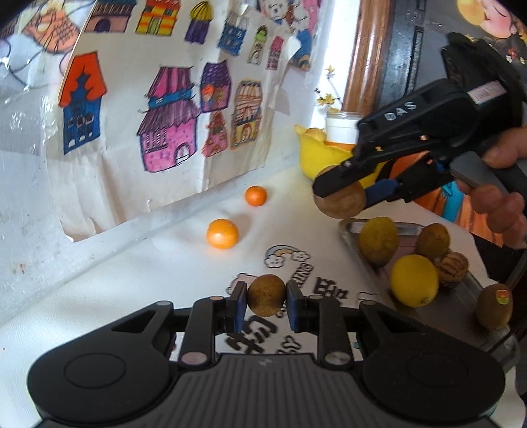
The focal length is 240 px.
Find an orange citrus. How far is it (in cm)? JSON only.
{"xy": [222, 233], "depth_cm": 25.8}
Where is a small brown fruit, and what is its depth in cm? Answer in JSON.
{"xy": [266, 293], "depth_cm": 13.9}
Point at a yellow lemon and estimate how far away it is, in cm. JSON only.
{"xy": [414, 280], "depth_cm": 21.3}
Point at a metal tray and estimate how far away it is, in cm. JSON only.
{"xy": [451, 312], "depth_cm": 22.7}
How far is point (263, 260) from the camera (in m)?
0.267
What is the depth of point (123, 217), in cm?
20.1
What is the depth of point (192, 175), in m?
0.282
